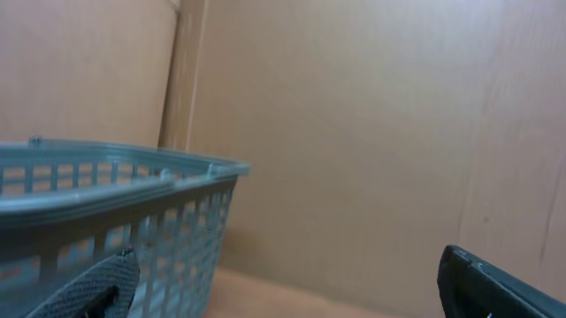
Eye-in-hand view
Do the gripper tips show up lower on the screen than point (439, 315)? No
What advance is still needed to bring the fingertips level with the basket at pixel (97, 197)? Approximately 0.083 m
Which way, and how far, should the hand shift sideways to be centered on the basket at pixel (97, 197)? 0.119 m to the left
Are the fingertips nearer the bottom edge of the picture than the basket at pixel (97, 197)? Yes
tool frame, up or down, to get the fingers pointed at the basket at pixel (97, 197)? Down
